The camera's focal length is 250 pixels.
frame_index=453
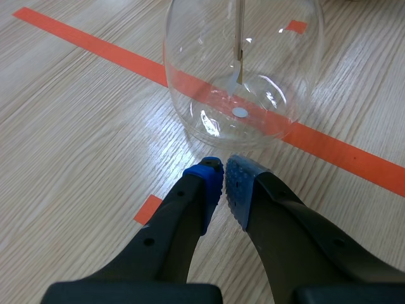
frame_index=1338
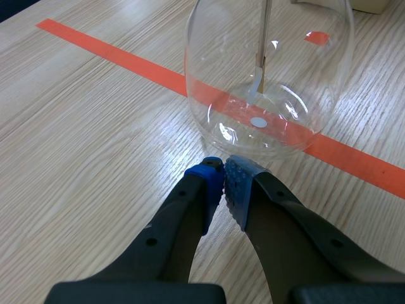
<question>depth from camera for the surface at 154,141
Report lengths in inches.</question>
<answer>7.4</answer>
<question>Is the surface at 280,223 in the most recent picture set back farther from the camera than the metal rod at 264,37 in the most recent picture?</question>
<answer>No</answer>
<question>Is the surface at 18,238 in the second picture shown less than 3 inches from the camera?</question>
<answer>No</answer>
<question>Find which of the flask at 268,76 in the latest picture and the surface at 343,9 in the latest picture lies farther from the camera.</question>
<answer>surface at 343,9 in the latest picture</answer>
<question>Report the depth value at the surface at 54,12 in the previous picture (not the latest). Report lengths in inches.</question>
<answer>11.7</answer>
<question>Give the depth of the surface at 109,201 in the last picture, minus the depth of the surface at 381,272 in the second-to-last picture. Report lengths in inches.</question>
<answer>3.8</answer>
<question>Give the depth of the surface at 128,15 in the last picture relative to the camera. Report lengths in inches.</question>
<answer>11.8</answer>
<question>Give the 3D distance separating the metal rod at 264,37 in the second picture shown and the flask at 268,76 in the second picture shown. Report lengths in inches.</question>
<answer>3.3</answer>
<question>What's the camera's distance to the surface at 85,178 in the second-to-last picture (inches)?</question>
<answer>7.1</answer>
